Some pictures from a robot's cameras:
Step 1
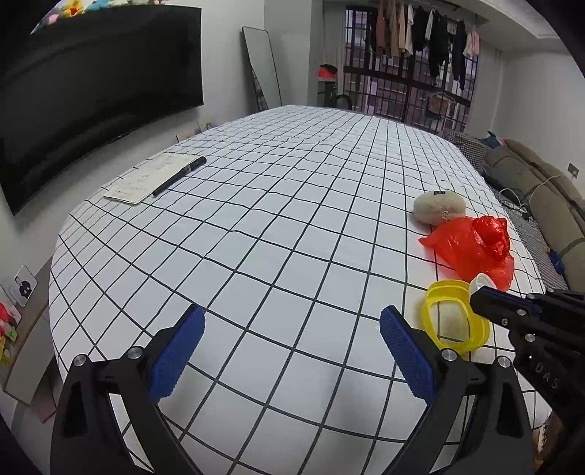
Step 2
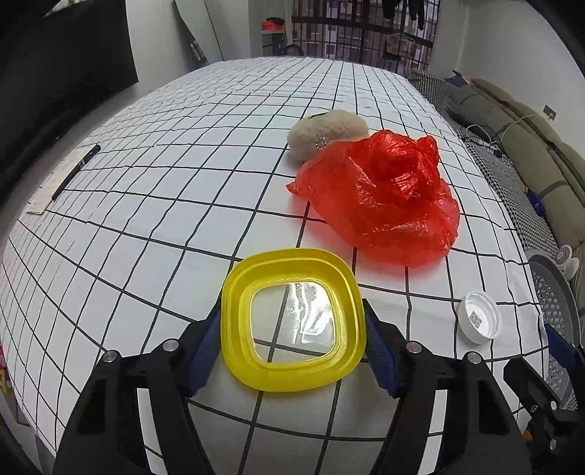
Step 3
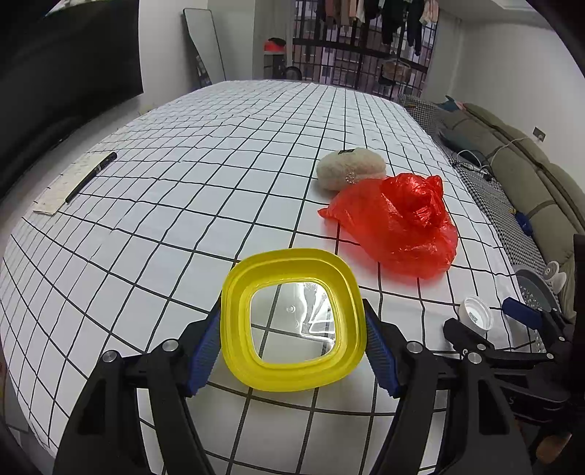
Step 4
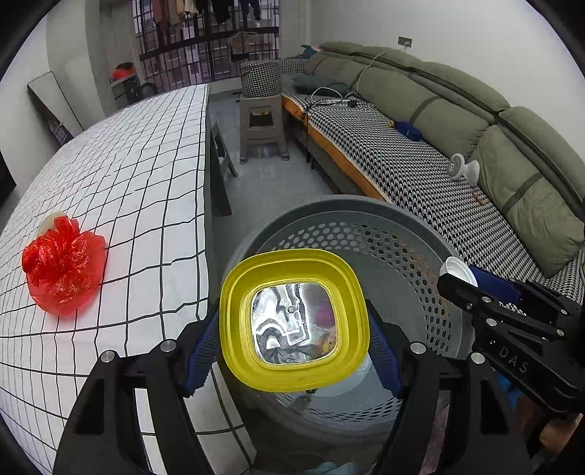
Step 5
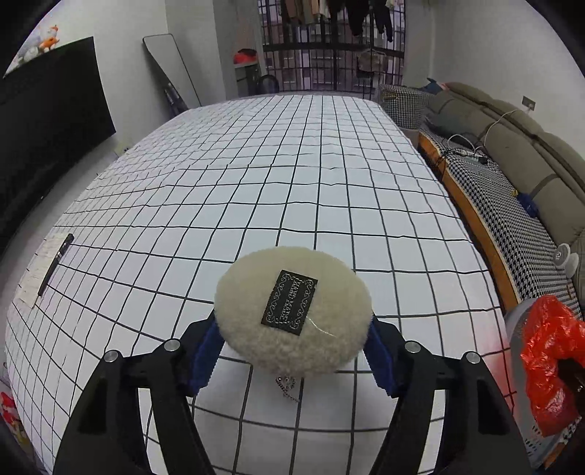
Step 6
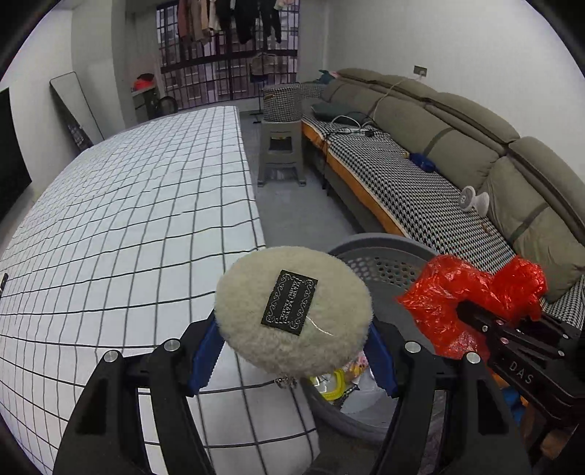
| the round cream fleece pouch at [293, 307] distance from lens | 8.5cm |
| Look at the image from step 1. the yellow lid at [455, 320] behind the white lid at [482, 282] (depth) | 3.7cm |
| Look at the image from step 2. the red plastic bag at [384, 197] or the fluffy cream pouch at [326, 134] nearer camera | The red plastic bag |
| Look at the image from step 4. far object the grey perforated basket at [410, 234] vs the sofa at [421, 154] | The sofa |
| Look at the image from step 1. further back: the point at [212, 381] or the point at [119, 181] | The point at [119, 181] |
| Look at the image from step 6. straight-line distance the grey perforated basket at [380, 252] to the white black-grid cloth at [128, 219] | 39.3cm |
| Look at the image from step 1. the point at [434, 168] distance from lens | 44.1cm |
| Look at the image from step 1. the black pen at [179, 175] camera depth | 34.6cm |
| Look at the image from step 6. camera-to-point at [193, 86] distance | 279.1cm |
